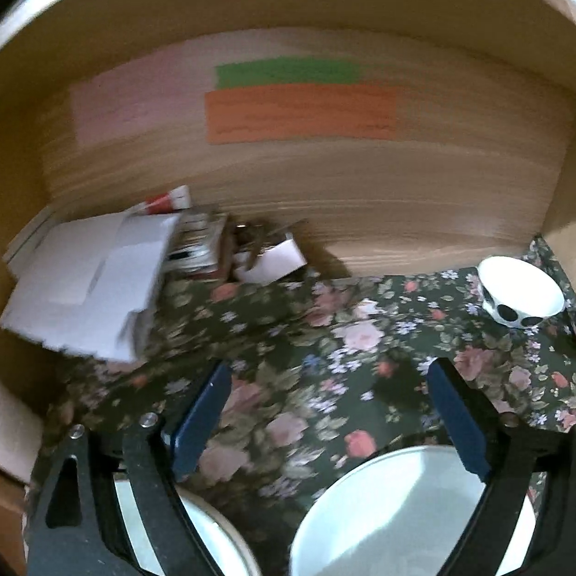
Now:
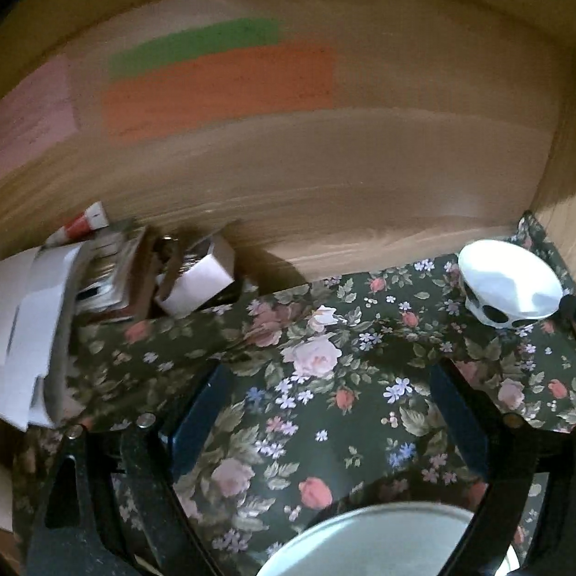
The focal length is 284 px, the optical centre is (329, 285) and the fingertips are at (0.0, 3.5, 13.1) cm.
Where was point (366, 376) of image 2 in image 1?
[403, 353]
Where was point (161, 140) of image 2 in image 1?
[252, 143]
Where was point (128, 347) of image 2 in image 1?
[212, 304]
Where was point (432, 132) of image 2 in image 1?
[465, 165]
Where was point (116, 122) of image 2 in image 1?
[215, 121]
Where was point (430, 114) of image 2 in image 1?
[465, 150]
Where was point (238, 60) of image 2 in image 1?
[324, 91]
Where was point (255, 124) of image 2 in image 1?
[331, 143]
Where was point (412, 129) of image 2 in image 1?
[450, 161]
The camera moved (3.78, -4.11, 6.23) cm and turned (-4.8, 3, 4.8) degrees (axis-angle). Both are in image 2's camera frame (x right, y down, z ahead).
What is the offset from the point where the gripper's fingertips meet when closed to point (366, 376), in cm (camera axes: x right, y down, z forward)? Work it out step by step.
Match in image 1: (403, 353)
Lens distortion: small
Without the rotation = (403, 353) rotated by (4.8, -3, -4.8) degrees = (391, 322)
Disparity in y = 322 - 376 = -54 px
Pixels from centre = 322 - 285 = 37 px
Depth = (focal length * move down - pixels from centre * move ahead) / disparity = (284 * (-4.11) - 37 * 6.23) / (-54) = (-1167.24 - 230.51) / (-54) = -1397.75 / (-54) = 25.9 cm
Right of the camera: about 3.5 cm
Down from the camera: about 8.7 cm
Offset = (right, down, depth) - fingertips = (3.5, 8.7, 25.9) - (0.0, 3.5, 13.1) = (3.5, 5.2, 12.8) cm
If I closed now, would that point be between the fingertips? no
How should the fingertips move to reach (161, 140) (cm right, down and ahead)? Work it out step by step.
Match in image 1: (252, 143)
Lens distortion: too large to triangulate
Depth by eye: about 19.2 cm
Right of the camera: about -14.6 cm
Down from the camera: about -12.6 cm
Offset = (right, down, depth) - fingertips = (-14.6, -12.6, 19.2) - (0.0, 3.5, 13.1) = (-14.6, -16.1, 6.1) cm
If I closed now, would that point be between the fingertips? no
